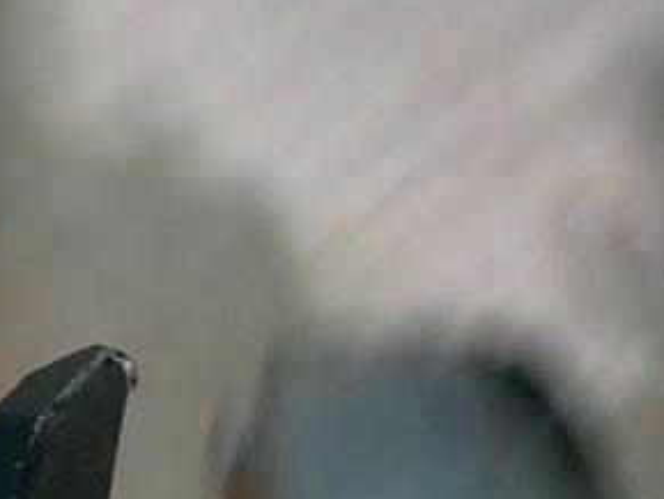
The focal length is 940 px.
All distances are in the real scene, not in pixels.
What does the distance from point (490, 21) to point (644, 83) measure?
0.089 meters

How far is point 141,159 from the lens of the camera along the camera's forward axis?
488 millimetres

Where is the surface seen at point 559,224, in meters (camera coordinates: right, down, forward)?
(0.120, -0.014, 0.493)

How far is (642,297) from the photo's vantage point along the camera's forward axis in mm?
493

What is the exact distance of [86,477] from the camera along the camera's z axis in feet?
0.311

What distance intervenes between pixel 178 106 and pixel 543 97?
0.191 meters

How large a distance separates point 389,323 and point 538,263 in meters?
0.085

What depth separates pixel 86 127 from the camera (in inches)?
19.32

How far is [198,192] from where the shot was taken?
19.16 inches

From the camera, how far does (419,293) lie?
1.597 feet

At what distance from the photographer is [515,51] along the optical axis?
49.9 cm

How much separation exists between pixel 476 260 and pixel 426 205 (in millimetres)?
39

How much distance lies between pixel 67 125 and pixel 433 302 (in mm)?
210

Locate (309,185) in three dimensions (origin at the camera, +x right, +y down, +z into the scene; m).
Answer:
(-0.012, -0.033, 0.487)

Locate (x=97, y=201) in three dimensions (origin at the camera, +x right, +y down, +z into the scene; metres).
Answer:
(-0.121, -0.025, 0.487)

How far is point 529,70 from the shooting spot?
1.633 ft

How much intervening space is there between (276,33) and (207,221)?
0.106 metres

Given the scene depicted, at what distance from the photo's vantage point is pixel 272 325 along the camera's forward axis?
48.2cm
